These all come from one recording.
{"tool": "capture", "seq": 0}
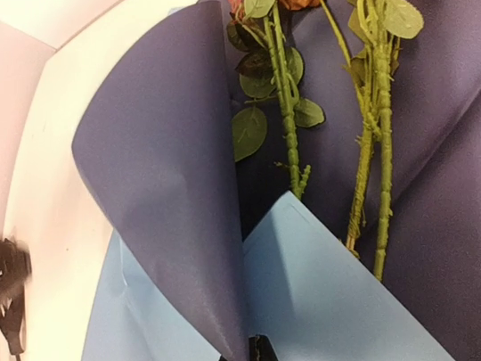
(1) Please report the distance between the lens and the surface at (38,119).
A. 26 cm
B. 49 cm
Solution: B
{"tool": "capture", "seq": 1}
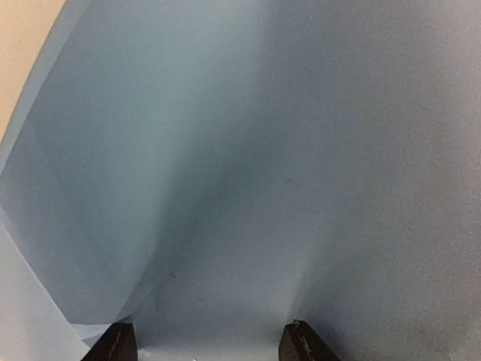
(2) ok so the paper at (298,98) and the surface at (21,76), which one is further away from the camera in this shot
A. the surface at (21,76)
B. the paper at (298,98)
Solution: A
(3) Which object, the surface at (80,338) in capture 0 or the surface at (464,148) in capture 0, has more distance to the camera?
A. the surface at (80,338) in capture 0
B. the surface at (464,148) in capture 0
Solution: A
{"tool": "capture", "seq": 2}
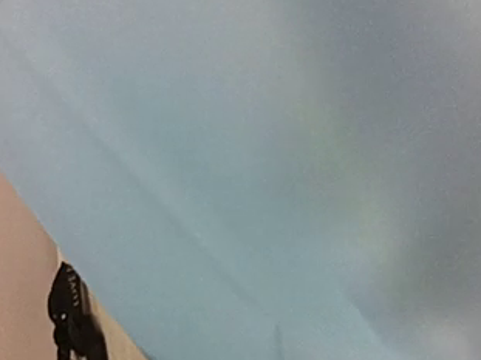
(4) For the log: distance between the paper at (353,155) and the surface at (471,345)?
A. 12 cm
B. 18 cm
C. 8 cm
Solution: C
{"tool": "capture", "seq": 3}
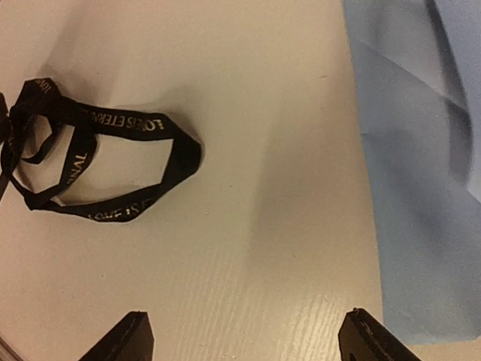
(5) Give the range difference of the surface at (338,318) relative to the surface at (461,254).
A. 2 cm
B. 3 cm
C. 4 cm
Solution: C
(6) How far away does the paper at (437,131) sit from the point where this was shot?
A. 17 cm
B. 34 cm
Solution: A
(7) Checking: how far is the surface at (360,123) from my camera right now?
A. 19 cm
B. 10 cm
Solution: A
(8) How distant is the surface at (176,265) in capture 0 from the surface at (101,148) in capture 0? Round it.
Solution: 4 cm
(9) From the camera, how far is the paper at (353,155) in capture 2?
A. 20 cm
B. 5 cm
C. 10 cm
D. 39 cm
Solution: A
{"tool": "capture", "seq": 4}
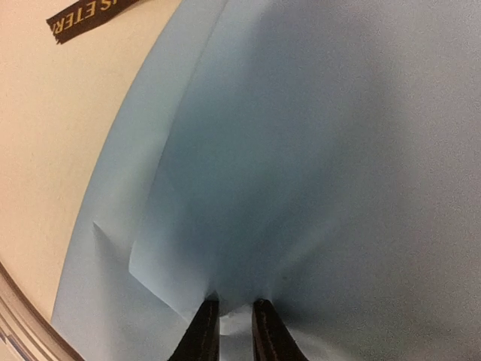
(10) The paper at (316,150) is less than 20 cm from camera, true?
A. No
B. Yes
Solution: B
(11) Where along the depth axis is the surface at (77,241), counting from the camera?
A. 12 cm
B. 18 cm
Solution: A
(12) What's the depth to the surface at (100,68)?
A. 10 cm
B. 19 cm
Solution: A
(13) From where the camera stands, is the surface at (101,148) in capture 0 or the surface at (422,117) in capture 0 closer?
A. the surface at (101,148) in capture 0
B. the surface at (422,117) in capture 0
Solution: A
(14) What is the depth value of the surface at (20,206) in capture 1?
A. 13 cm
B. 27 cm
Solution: A
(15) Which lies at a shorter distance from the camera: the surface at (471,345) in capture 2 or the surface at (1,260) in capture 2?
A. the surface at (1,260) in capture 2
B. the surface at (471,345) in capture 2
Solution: B
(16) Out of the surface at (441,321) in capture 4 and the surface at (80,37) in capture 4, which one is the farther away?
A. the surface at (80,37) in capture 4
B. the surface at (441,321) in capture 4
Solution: A
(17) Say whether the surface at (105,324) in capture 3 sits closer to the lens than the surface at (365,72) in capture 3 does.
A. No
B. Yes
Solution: A
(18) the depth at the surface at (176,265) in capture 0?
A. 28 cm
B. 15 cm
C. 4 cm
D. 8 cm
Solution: D
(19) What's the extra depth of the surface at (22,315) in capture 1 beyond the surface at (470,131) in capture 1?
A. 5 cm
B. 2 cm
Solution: A
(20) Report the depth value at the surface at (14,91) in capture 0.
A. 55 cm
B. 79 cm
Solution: A
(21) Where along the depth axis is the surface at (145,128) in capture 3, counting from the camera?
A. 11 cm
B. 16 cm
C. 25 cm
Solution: C
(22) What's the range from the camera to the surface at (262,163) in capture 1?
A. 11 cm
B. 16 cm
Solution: A
